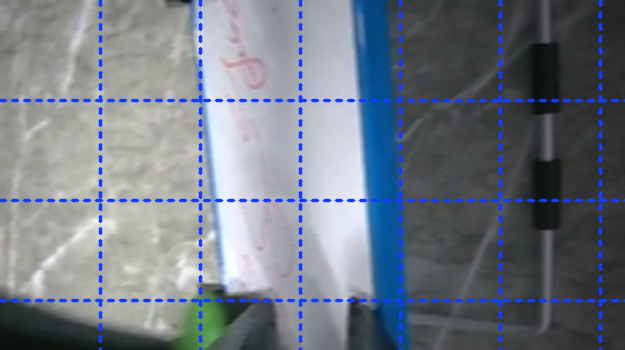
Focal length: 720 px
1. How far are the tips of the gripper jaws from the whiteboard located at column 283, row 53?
Approximately 76mm
